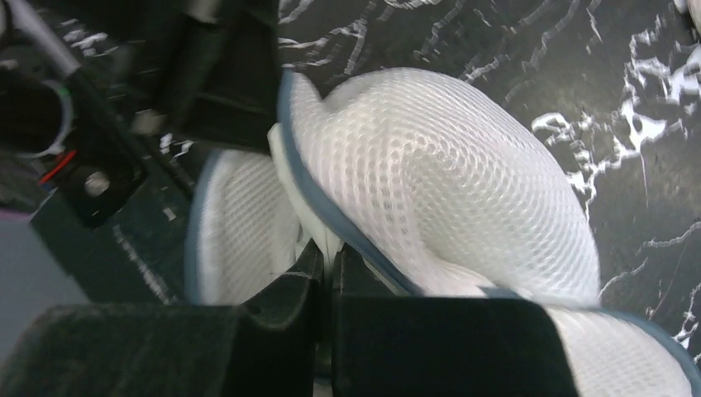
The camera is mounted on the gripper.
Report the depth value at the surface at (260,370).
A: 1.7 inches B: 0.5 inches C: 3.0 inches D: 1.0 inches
A
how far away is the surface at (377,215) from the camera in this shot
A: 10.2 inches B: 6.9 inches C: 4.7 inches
C
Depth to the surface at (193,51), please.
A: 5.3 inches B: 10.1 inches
A
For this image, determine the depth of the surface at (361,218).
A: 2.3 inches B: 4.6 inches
B
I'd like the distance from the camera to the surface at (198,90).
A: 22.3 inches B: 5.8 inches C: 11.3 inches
B
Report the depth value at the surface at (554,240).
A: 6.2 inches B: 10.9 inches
A
